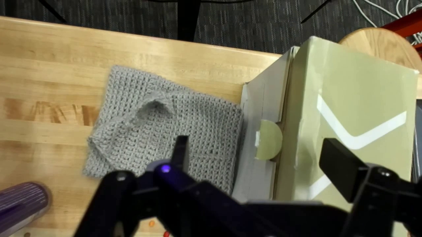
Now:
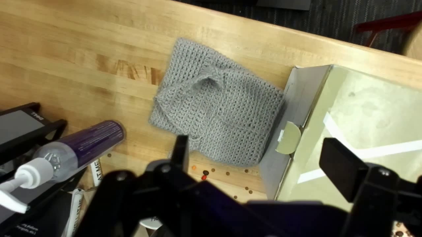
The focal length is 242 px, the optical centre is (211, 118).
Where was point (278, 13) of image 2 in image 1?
hidden
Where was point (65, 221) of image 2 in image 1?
out of view
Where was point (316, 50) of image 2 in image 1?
[262, 65]
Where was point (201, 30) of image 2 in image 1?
[140, 57]
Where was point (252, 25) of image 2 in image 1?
[193, 48]
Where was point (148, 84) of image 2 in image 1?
[80, 126]
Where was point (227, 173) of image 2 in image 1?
hidden
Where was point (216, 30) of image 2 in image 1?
[156, 55]
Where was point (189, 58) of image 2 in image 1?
[128, 87]
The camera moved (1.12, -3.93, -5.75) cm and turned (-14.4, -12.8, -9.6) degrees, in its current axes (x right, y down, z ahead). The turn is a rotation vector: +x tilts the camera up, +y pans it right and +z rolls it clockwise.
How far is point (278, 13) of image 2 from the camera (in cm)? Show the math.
Match in image 1: hidden, so can't triangulate
Depth ~ 127.4 cm
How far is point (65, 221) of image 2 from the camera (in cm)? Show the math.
Match in image 1: out of view, so can't triangulate
Depth ~ 44.9 cm
